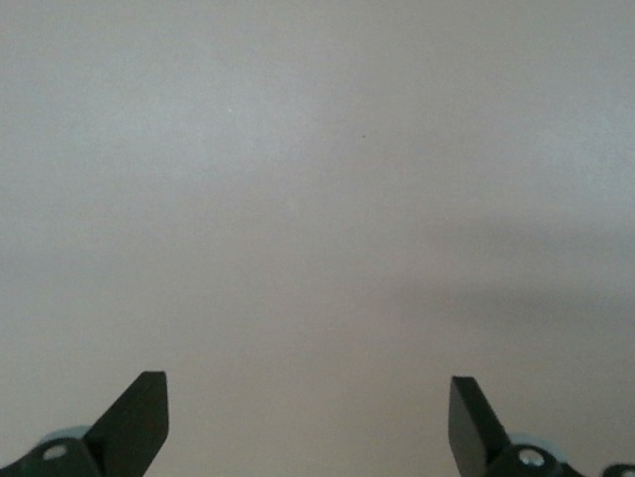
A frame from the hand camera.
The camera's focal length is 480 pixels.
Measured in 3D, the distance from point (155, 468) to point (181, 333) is 19.6 centimeters.
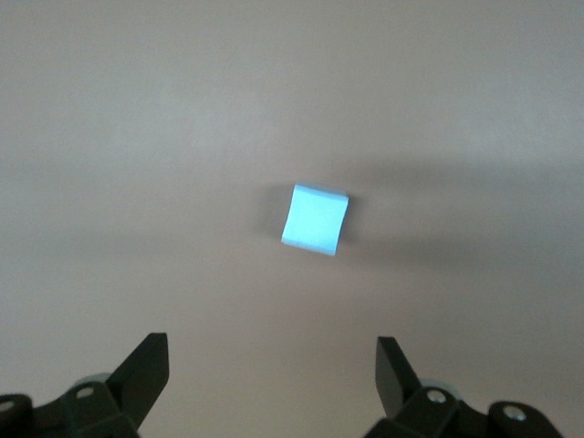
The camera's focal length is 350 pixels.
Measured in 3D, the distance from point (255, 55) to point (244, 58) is 1.4 centimeters.
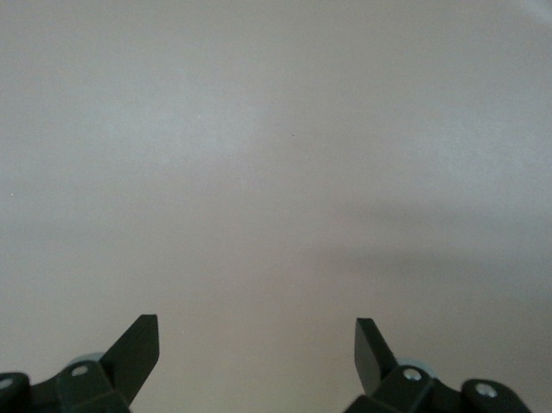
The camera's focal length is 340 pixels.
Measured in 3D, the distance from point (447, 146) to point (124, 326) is 68.5 centimeters.
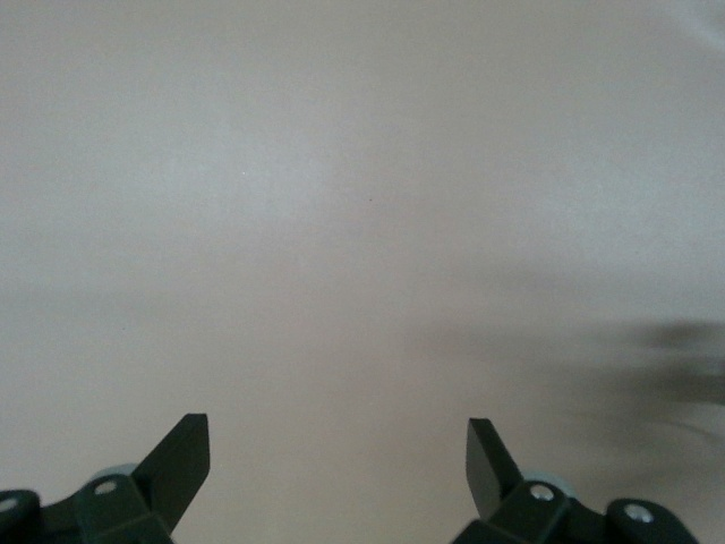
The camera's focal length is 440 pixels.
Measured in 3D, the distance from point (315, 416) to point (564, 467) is 34.6 centimeters.
